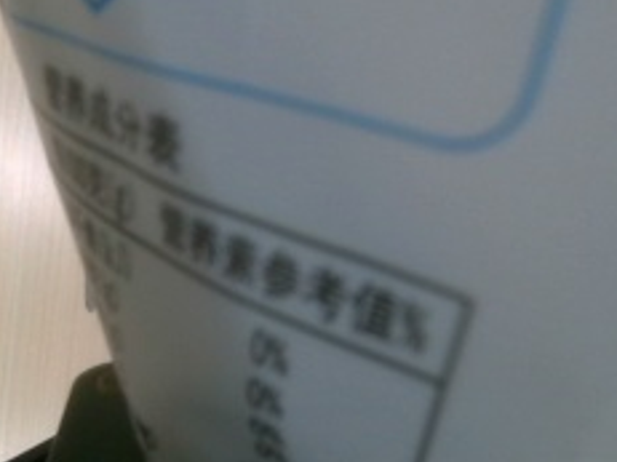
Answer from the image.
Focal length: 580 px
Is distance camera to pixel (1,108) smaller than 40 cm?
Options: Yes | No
Yes
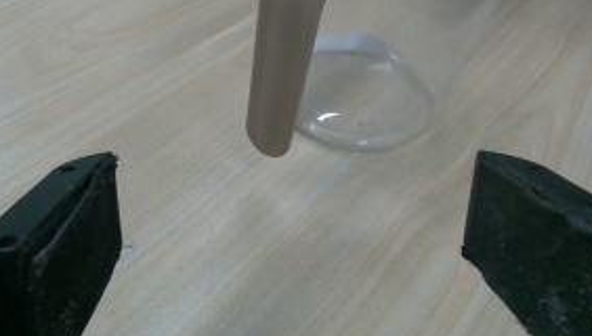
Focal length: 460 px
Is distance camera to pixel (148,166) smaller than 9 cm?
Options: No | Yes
No
